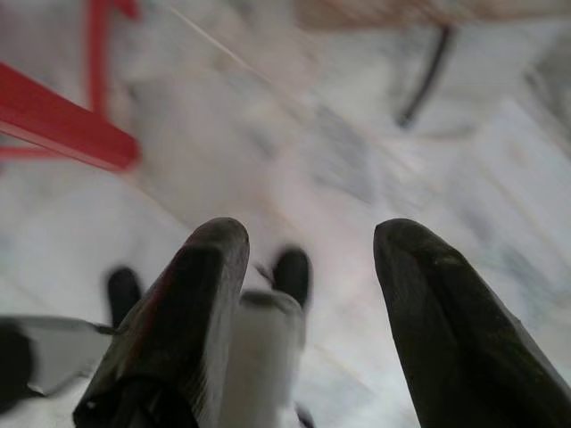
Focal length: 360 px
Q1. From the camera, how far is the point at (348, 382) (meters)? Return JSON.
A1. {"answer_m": 0.645}

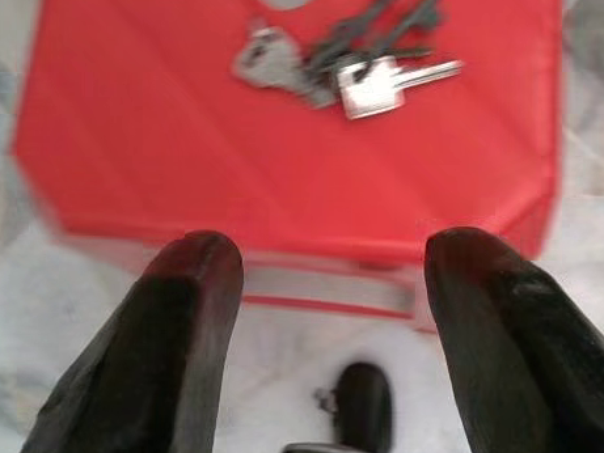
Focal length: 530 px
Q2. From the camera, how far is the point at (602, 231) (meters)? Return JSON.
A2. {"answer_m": 0.619}

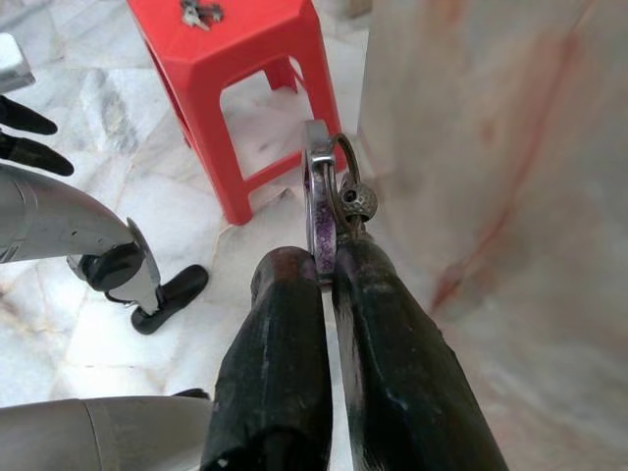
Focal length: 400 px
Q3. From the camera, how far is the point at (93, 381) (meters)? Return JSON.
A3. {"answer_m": 0.825}

